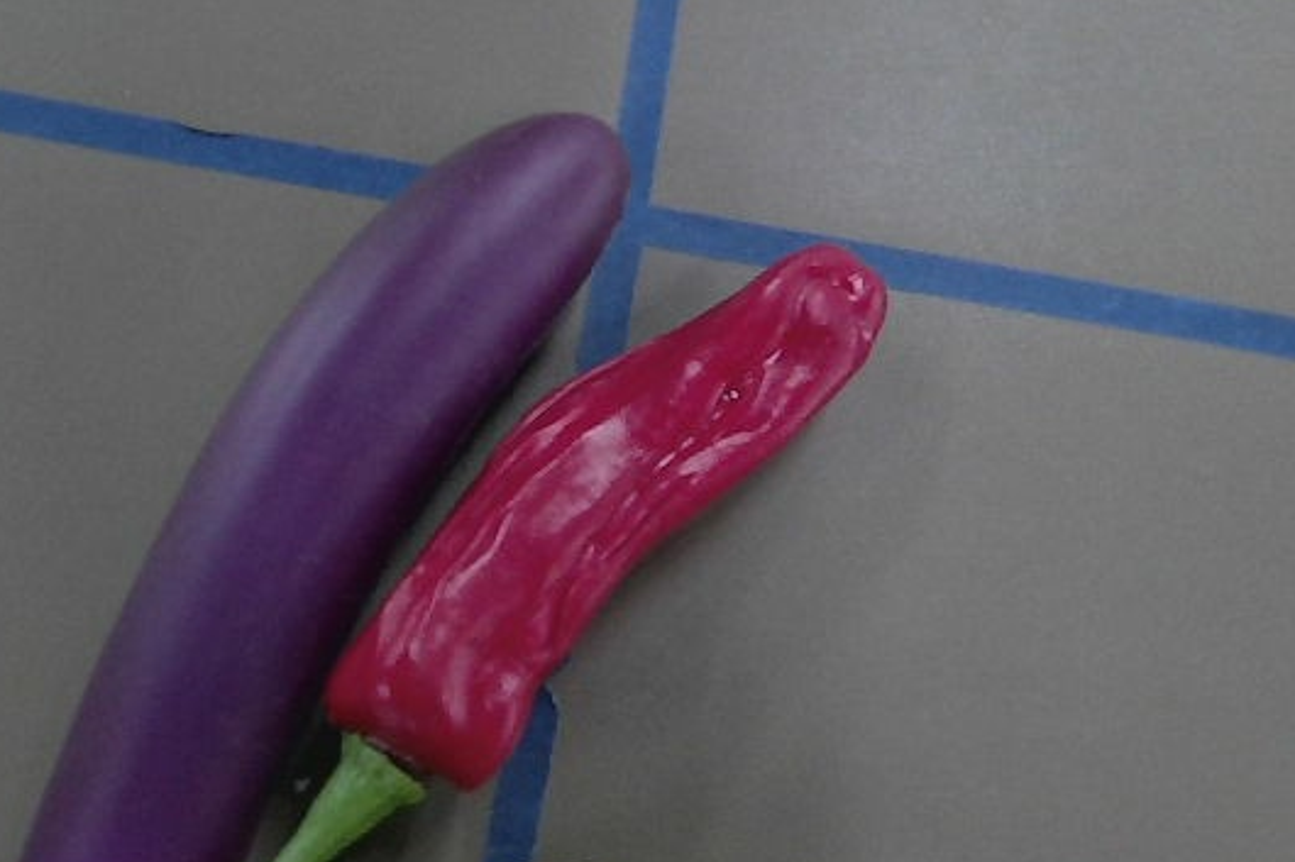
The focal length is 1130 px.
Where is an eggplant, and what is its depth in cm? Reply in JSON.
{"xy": [370, 389], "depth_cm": 20.5}
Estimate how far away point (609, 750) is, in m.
0.229
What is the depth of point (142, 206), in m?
0.252
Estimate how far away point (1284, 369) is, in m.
0.250
